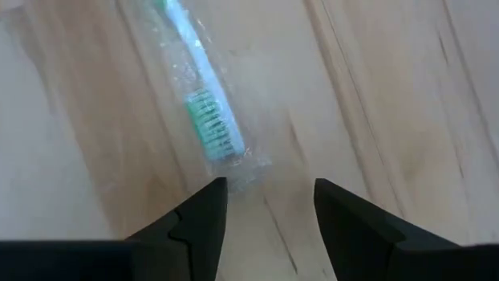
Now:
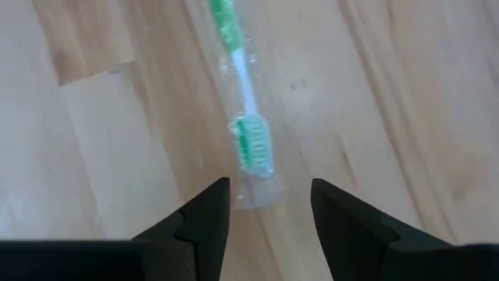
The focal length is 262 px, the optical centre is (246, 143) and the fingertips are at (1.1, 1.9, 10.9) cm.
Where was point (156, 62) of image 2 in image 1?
[55, 11]
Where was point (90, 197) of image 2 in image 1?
out of view
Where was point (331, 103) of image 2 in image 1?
[278, 74]
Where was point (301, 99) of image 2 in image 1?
[243, 68]
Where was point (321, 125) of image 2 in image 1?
[267, 99]
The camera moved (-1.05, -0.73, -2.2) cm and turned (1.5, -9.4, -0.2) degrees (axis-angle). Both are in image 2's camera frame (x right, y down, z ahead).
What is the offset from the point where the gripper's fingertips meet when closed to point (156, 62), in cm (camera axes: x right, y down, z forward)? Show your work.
Same point in image 1: (55, 11)
Lens distortion: small
Corrected for the turn = (55, 11) rotated by (-1.5, 9.4, 0.2) degrees = (116, 31)
Parallax in x = 116 - 156 = -40 px
Pixels from centre = 116 - 246 = -130 px
Depth = (focal length × move right - pixels from centre × move ahead) / parallax = (262 × (-1.05) - (-130) × (-2.2)) / (-40) = (-275.1 - 286) / (-40) = -561.1 / (-40) = 14.0 cm
Right of the camera = (x - centre x) × depth / focal length = (156 - 246) × 14.0 / 262 = -4.8 cm
Down from the camera = (y - centre y) × depth / focal length = (62 - 143) × 14.0 / 262 = -4.3 cm
From the fingertips = (right, down, depth) - fingertips = (-4.8, -4.3, 14.0) - (1.1, 1.9, 10.9) = (-5.9, -6.2, 3.1) cm
Between the fingers? no
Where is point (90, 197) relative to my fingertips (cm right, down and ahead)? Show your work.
Same point in image 1: out of view, so can't triangulate
Estimated depth ≈ 13.7 cm
Right of the camera = (x - centre x) × depth / focal length = (90 - 246) × 13.7 / 262 = -8.2 cm
Down from the camera = (y - centre y) × depth / focal length = (197 - 143) × 13.7 / 262 = 2.8 cm
From the fingertips = (right, down, depth) - fingertips = (-8.2, 2.8, 13.7) - (1.1, 1.9, 10.9) = (-9.3, 0.9, 2.8) cm
Between the fingers? no
